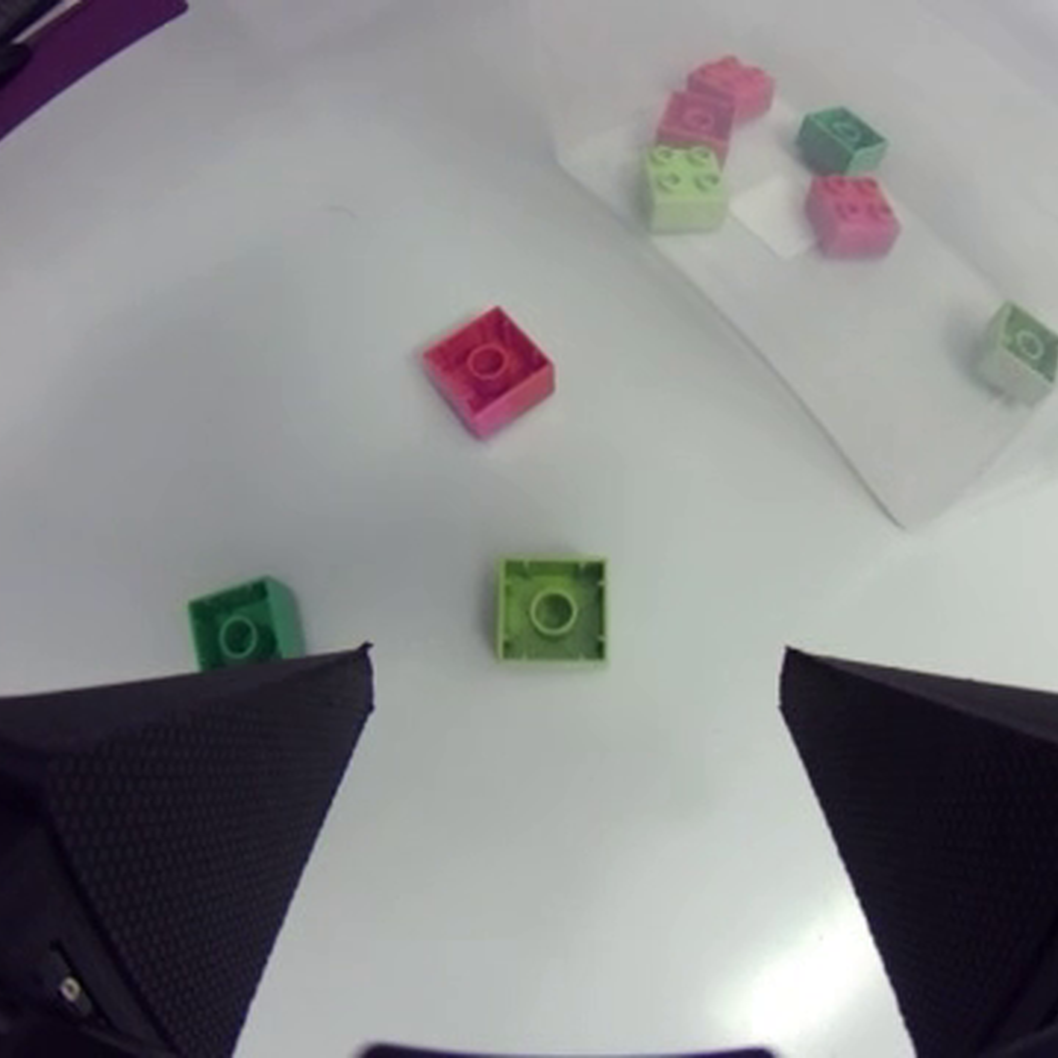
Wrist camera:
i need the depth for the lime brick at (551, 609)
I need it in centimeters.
Estimated at 19.5 cm.
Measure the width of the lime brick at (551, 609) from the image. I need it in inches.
I'd say 1.3 in.
